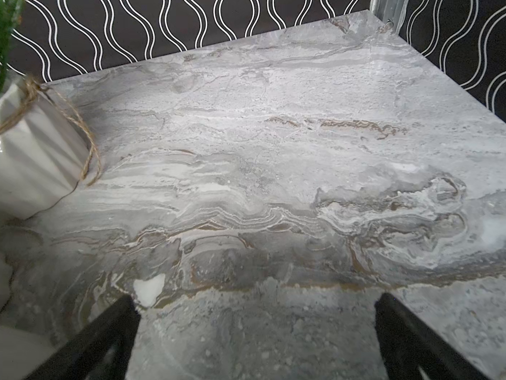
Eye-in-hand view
Question: Which direction, right or left, would a camera pan that heads away from the white ribbed pot seen at <12, 177>?
Answer: right

Question: If this picture were projected onto a translucent screen, which side would the white ribbed pot seen at <12, 177> be on for someone watching from behind it: right or left?
Answer: right

